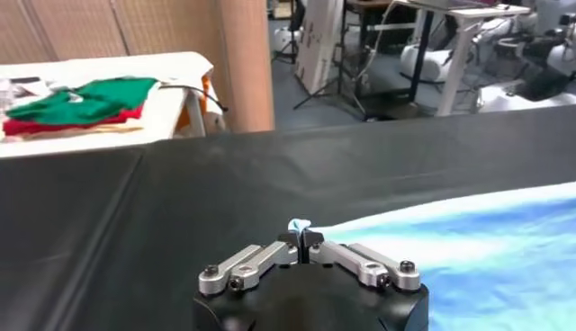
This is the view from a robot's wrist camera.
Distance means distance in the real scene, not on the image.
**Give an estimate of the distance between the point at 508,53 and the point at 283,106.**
about 7.1 ft

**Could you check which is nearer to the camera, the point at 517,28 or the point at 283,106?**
the point at 517,28

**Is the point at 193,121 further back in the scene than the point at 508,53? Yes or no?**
no

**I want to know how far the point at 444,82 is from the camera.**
about 8.9 ft

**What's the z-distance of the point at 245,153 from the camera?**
about 1.5 ft

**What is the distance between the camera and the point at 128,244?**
about 1.1 ft

